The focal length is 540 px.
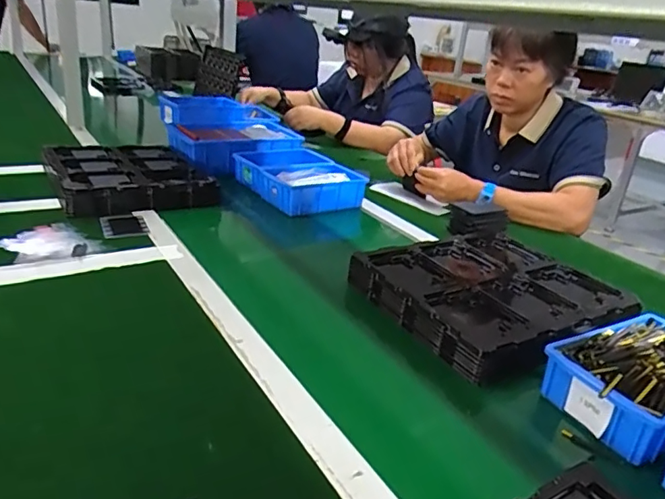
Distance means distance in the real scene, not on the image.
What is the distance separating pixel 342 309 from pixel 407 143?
0.558 m

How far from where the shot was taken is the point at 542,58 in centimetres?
121.1

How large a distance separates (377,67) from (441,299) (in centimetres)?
132.8

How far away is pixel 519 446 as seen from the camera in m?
0.605

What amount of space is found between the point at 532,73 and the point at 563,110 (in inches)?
5.22

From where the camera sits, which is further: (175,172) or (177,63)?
(177,63)

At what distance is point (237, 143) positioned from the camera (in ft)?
3.703

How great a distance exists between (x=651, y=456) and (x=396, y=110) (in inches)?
50.19

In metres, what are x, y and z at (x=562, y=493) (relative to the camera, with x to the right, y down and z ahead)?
(0.181, 0.192, 0.424)

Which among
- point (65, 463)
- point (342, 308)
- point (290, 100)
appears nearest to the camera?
point (65, 463)

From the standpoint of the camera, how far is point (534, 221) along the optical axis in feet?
3.750

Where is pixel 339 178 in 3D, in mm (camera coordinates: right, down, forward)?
(15, -147, 1110)

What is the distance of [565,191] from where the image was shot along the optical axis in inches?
45.20

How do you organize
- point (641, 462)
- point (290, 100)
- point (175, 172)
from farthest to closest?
point (290, 100) > point (175, 172) > point (641, 462)

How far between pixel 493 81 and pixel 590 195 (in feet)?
1.154

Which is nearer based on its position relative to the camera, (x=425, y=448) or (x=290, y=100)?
(x=425, y=448)

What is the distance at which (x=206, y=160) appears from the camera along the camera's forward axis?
1.148 meters

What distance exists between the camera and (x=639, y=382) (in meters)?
0.544

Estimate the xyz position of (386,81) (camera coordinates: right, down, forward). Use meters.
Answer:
(0.179, -0.561, 1.795)

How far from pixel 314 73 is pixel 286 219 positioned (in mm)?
1405

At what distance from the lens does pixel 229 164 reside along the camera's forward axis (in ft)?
3.806

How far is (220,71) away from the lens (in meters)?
1.470
